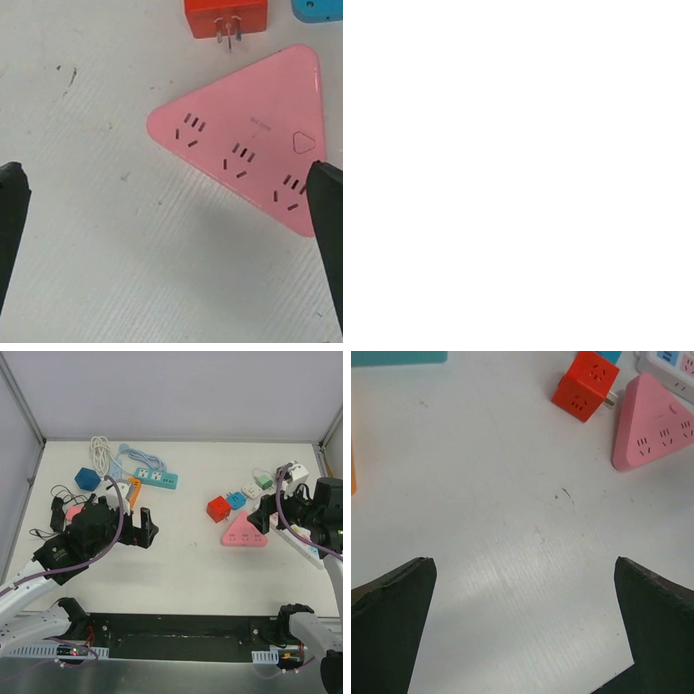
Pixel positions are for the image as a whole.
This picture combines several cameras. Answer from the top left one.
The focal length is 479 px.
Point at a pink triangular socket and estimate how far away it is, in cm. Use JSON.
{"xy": [246, 134], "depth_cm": 34.2}
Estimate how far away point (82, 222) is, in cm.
38.8
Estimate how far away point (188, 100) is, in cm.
35.4
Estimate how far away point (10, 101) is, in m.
0.418
